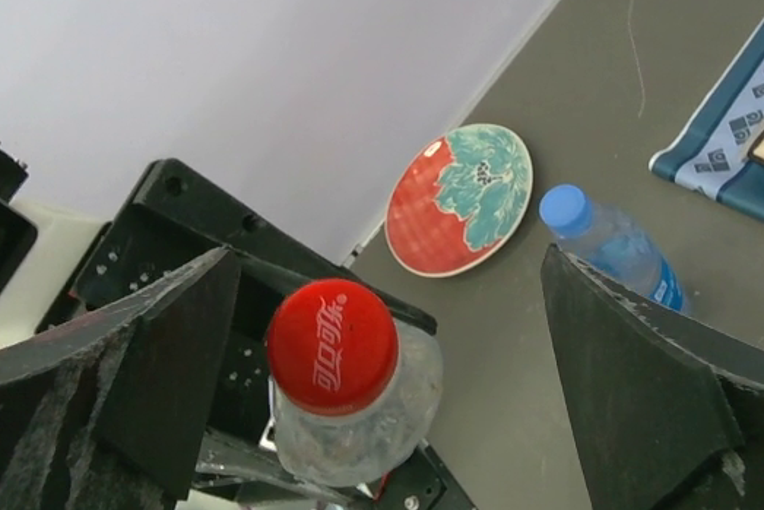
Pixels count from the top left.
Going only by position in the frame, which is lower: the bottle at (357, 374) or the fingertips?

the bottle at (357, 374)

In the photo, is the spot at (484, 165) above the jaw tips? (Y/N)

Y

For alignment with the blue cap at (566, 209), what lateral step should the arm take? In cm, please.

11.2 cm to the right

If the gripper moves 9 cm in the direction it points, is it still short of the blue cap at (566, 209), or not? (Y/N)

Y

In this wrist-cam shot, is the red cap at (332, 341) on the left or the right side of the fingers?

left

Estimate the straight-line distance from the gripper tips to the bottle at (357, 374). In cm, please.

3.3 cm

